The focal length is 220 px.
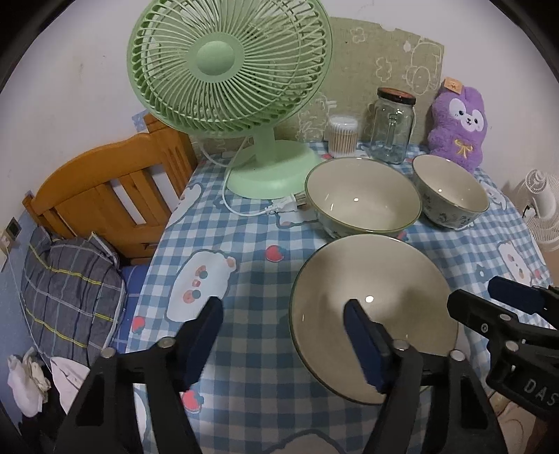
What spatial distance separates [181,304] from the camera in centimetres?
21.6

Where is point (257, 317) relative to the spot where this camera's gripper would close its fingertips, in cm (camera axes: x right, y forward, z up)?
(-2.4, 7.3, -3.8)

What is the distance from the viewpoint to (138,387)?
15.1 cm

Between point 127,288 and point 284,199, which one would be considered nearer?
point 284,199

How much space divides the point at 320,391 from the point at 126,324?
63.5 centimetres

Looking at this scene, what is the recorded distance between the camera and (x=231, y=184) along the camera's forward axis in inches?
13.14

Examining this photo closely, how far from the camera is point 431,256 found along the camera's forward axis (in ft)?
0.73

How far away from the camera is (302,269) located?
5.71 inches

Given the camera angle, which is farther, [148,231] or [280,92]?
[148,231]

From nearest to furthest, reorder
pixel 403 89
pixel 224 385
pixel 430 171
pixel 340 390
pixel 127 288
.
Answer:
pixel 340 390, pixel 224 385, pixel 430 171, pixel 403 89, pixel 127 288

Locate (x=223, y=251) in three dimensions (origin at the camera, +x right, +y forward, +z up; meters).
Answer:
(-0.072, 0.257, -0.009)

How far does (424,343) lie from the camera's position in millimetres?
123

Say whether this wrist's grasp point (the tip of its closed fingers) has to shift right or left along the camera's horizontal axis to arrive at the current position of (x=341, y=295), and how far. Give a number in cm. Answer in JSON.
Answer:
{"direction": "right", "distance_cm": 4.7}

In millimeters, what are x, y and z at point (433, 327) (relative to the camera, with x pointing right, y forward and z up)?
(115, 125, -63)

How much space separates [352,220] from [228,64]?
21.1cm

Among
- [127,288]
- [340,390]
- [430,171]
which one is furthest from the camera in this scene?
[127,288]

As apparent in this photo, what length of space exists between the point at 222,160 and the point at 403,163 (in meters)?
0.37

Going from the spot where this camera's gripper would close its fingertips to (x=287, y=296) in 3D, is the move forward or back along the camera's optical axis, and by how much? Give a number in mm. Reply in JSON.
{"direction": "forward", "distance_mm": 86}

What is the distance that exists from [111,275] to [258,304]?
2.099ft

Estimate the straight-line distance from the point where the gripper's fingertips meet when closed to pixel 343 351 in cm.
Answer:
6.2

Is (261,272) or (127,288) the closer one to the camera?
(261,272)

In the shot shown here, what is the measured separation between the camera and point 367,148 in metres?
0.39

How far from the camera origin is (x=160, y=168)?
44.1cm

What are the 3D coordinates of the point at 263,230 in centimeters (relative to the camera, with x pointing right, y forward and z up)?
(-2.4, 27.6, 1.8)

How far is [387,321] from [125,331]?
68.6 centimetres

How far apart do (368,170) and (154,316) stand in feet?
1.02

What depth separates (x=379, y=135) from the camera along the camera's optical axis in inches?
12.53
